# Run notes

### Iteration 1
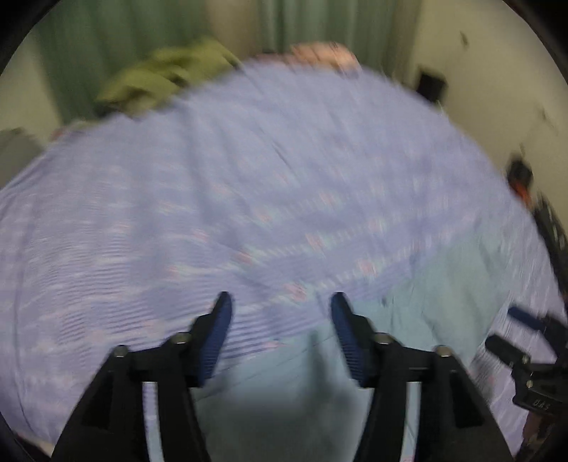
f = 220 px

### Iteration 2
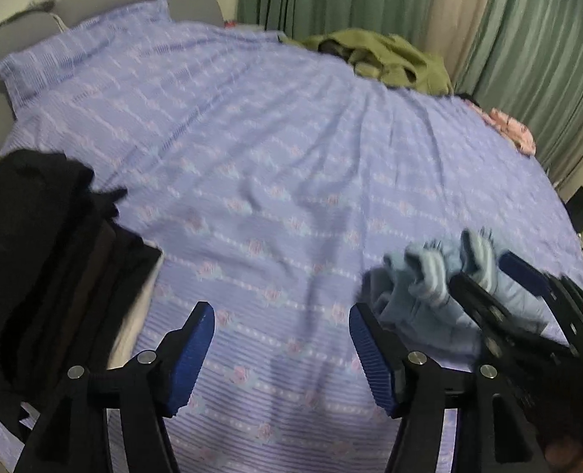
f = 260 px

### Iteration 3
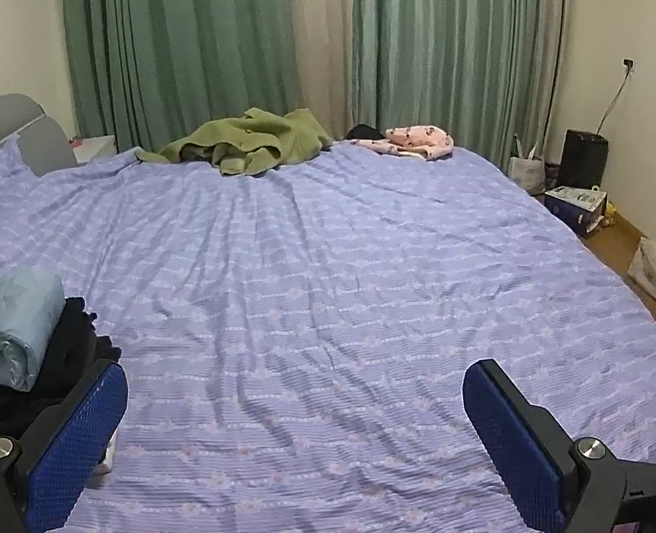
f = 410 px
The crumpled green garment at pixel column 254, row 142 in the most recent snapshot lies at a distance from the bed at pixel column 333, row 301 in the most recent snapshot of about 0.88 m.
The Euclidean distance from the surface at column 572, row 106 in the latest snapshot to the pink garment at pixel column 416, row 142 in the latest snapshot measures 1.84 m.
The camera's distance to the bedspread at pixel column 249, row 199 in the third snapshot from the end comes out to 0.29 m.
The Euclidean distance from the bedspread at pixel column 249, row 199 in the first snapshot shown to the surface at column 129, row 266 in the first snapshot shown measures 0.19 m.
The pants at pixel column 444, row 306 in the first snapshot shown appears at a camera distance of 0.20 m.
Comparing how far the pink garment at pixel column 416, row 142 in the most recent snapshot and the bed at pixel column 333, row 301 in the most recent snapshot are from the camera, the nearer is the bed.
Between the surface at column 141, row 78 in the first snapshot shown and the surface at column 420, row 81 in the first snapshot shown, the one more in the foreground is the surface at column 141, row 78 in the first snapshot shown.
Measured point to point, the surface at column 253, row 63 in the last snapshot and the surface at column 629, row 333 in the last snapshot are 2.30 m apart.
